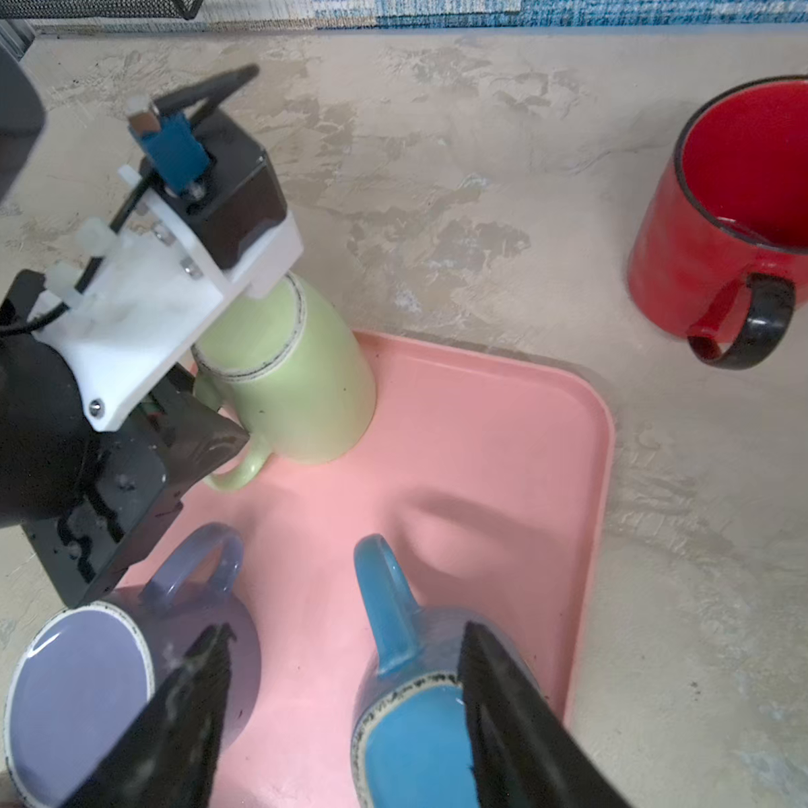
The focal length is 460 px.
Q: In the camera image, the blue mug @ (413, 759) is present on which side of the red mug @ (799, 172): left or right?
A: Left.
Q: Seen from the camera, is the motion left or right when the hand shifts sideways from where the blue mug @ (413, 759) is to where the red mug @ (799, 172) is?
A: Right.
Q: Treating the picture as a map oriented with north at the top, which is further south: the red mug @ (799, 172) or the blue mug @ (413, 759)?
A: The blue mug.
